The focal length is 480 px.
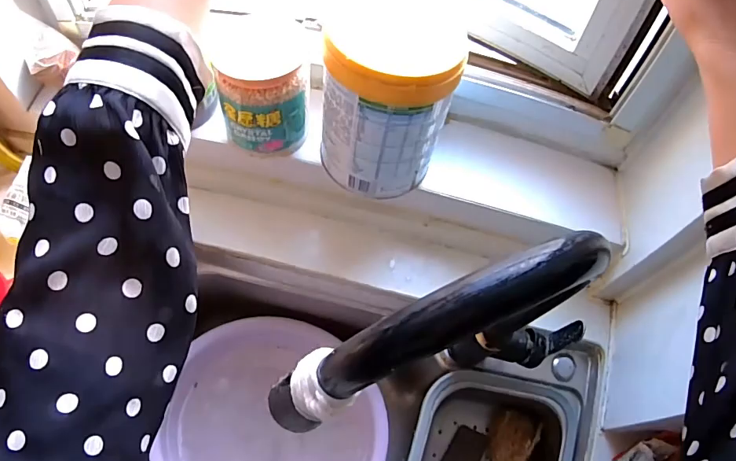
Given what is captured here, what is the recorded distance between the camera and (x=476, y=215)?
0.592 meters

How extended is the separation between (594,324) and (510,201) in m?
0.220

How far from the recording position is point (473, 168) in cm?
59.2

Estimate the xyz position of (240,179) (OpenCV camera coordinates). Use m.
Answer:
(-0.156, -0.064, 0.578)

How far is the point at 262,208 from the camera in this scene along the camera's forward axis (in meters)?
0.593

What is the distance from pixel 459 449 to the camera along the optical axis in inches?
24.97

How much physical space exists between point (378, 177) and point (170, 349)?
33.1 centimetres

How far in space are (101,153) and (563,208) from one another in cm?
54.1

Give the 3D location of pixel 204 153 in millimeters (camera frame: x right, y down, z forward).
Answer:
(-199, -97, 564)

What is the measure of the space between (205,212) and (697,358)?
55.5 cm

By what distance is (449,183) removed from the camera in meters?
0.571

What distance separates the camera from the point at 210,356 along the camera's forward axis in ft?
2.206

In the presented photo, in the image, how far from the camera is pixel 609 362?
0.582 m

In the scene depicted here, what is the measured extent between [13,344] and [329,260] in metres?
0.461

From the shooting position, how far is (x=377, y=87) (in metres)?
0.379

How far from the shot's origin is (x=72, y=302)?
16.6 cm

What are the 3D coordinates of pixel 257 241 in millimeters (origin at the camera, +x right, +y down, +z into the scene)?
(-139, 14, 597)
